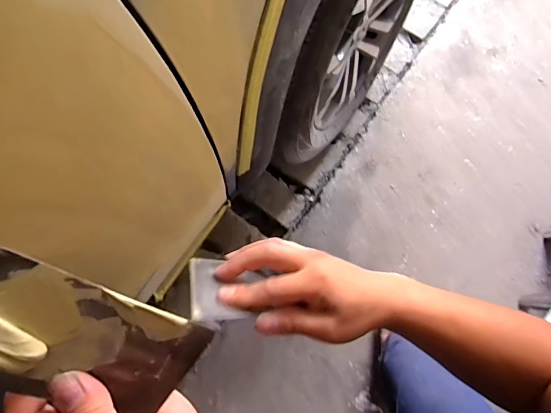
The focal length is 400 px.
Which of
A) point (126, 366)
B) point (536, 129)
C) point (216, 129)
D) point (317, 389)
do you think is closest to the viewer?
point (126, 366)

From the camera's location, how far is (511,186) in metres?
1.16

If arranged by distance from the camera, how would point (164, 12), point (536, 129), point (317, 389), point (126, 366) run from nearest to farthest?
point (126, 366) < point (164, 12) < point (317, 389) < point (536, 129)

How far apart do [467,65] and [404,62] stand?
8.48 inches

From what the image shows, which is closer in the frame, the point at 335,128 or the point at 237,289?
the point at 237,289

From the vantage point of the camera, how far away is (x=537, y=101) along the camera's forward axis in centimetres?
121.0

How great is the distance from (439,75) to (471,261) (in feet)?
2.07

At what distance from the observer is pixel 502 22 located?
1.32m

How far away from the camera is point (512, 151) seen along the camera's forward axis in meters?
1.19

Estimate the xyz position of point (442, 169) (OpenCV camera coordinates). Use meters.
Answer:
(0.521, -0.116, 1.181)

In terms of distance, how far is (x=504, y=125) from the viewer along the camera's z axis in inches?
47.46

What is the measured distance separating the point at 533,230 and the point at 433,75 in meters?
0.60

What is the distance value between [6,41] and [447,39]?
4.586ft

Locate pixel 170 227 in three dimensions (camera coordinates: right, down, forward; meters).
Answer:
(-0.138, 0.027, 0.553)

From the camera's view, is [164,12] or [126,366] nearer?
[126,366]

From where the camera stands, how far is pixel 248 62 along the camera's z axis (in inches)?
18.58

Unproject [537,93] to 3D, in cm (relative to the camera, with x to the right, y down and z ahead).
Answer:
(87.1, -37.7, 121.8)

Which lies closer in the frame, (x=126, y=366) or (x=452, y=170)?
(x=126, y=366)

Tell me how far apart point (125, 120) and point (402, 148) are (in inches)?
39.84

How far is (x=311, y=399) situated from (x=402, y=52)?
1148 mm

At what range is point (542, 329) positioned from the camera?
1.127 feet

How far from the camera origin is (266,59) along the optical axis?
482 mm

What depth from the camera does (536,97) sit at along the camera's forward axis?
1.21 meters
